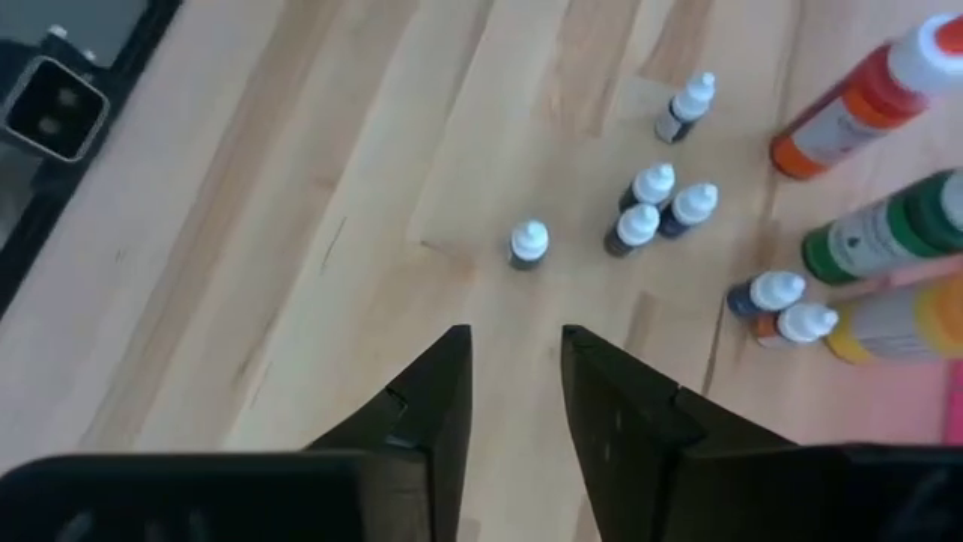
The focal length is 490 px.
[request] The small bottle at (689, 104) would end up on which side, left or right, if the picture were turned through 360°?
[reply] right
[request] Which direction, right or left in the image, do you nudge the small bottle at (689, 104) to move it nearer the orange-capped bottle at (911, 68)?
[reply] right
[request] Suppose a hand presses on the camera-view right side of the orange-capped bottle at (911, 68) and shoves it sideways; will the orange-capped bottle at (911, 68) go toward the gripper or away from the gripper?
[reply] toward the gripper
